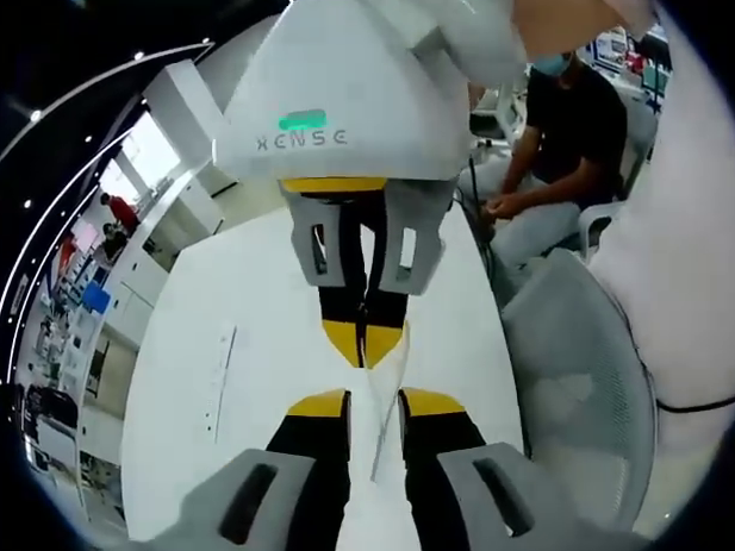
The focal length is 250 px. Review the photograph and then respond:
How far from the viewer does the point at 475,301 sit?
0.408m

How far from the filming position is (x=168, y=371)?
1.802 feet

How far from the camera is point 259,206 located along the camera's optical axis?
2.678 meters

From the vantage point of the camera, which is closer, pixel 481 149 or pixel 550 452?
pixel 550 452

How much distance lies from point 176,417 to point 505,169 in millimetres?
1414

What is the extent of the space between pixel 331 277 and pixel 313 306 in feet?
1.325

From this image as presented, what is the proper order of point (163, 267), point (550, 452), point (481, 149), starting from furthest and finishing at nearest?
point (163, 267) → point (481, 149) → point (550, 452)

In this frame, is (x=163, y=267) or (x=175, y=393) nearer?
(x=175, y=393)

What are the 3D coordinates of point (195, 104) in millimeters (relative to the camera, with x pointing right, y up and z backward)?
(-2606, 2568, -2471)

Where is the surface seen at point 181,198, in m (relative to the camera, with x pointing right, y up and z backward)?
(-2.110, 0.867, -2.195)

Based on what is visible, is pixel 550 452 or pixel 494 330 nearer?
pixel 550 452

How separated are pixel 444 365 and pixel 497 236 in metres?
0.583

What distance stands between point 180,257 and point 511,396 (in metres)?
1.319

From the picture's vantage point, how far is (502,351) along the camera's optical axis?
0.342 metres

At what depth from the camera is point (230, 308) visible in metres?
0.609

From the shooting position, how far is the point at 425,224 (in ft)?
0.351

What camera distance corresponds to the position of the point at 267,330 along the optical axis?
0.522 metres

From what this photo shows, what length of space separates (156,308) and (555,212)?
5.055ft

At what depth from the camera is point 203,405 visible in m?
0.448

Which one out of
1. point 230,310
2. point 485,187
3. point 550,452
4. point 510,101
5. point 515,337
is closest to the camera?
point 550,452

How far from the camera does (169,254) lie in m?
2.620

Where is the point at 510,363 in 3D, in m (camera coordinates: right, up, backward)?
(0.218, -0.136, -0.326)

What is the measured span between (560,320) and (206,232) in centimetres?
324.6
